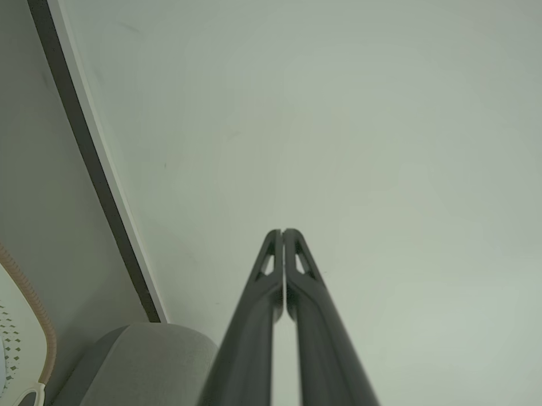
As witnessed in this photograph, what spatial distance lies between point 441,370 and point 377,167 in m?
0.921

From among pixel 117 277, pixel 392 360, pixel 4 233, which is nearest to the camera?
pixel 4 233

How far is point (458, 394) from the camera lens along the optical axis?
43.28 inches

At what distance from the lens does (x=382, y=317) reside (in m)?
0.903

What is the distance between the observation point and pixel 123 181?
2.347ft

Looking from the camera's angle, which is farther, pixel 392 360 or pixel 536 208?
pixel 392 360

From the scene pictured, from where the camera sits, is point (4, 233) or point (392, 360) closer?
point (4, 233)

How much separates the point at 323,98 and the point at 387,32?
162 mm

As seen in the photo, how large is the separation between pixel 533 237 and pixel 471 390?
0.794 metres

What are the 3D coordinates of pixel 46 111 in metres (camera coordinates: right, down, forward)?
(-0.464, -0.191, 0.581)

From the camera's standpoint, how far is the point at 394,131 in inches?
24.09

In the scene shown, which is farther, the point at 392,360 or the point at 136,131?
the point at 392,360

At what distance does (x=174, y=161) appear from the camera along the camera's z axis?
68.0cm

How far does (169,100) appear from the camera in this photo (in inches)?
24.06

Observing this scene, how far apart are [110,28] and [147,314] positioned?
0.837 meters

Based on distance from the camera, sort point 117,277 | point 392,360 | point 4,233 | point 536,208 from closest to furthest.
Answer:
point 4,233
point 536,208
point 117,277
point 392,360

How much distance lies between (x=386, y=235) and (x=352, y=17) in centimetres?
51.2

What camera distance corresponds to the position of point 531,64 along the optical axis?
1.713ft

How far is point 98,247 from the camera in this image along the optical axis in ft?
2.427

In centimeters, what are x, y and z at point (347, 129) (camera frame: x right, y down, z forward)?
(16.9, -16.1, 61.7)

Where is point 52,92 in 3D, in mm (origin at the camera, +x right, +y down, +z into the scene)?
(-461, -234, 594)

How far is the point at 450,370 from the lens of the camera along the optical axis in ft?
3.342

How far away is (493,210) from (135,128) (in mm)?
889
